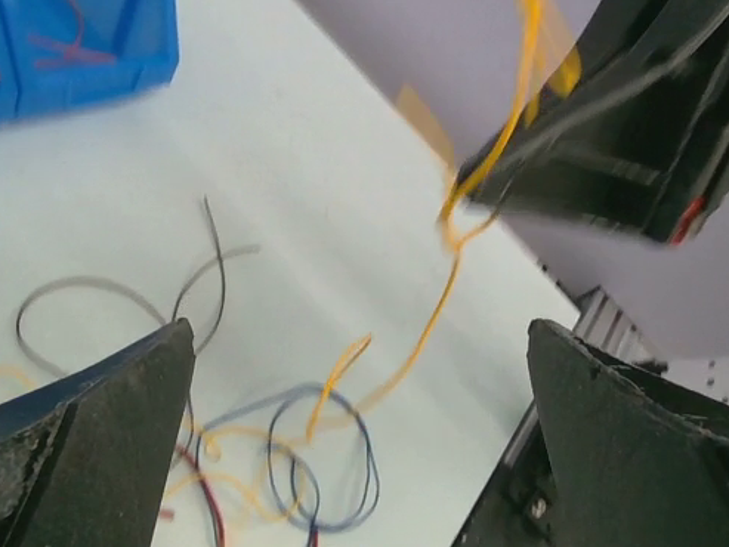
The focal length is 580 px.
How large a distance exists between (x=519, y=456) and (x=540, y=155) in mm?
456

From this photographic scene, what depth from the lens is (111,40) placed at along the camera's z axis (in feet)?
1.856

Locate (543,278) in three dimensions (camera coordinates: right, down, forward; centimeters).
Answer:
(24.4, 0.7, 78.9)

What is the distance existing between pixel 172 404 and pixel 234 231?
1.399ft

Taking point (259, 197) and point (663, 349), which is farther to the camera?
point (663, 349)

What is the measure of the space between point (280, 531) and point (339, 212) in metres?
0.336

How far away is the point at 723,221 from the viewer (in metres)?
0.720

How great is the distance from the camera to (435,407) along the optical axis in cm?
56.9

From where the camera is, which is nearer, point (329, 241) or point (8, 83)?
point (8, 83)

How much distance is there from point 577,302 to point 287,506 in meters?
0.572

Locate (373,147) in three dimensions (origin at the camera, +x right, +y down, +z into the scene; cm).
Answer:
(1.1, -16.2, 73.8)

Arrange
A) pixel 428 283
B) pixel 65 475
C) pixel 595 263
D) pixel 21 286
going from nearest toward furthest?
1. pixel 65 475
2. pixel 21 286
3. pixel 428 283
4. pixel 595 263

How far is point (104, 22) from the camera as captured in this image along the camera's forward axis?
0.564 m

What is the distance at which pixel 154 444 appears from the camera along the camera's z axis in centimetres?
12.2

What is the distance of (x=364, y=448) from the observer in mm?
502

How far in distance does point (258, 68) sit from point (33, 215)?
34.6 centimetres

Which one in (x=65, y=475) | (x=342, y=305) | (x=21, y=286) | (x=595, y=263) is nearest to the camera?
(x=65, y=475)

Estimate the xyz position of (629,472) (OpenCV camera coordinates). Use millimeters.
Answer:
(43, 32, 94)

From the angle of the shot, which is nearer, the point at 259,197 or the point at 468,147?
the point at 259,197

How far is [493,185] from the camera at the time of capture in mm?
193

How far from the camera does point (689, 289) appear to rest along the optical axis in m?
0.778

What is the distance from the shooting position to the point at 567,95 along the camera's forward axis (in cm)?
20.3

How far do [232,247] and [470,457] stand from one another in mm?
303
